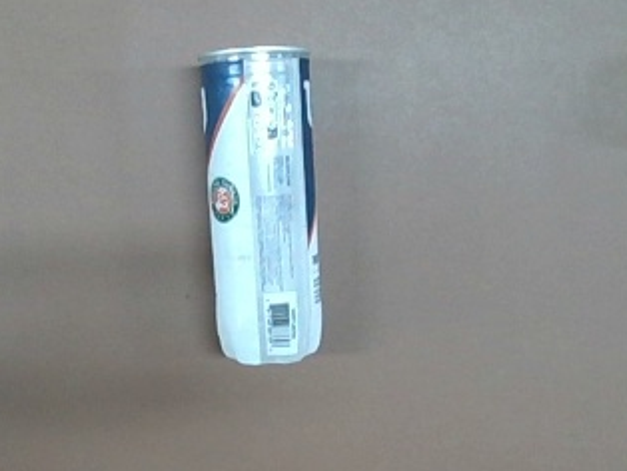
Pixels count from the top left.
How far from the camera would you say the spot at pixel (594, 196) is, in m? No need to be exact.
~0.59 m
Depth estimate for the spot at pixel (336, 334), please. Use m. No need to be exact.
~0.59 m
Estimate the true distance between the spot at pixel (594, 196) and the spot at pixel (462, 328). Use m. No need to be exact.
~0.14 m
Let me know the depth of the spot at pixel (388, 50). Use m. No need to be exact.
~0.57 m
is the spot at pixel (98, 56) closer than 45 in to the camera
yes
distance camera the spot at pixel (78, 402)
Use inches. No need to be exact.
~23 in
